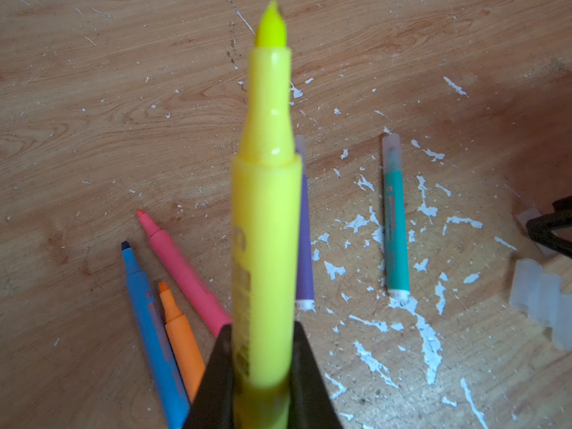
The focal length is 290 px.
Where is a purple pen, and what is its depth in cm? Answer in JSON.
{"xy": [304, 296], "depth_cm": 20.6}
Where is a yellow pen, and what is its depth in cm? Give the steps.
Location: (267, 165)
Opposite edges: (232, 219), (298, 222)
Apparent size = √((298 - 232)² + (222 - 219)²) = 66 px
True size ≈ 1.4 cm
Distance = focal length × true size / apparent size = 290 × 1.4 / 66 = 6.2 cm
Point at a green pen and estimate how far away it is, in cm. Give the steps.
Location: (398, 280)
Opposite edges: (388, 135), (398, 300)
Apparent size = √((398 - 388)² + (300 - 135)²) = 165 px
True size ≈ 13.4 cm
Distance = focal length × true size / apparent size = 290 × 13.4 / 165 = 23.6 cm
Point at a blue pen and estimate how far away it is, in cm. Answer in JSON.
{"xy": [145, 306], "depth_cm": 19.7}
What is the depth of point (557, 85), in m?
0.319
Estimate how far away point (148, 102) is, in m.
0.277
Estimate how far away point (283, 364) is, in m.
0.070
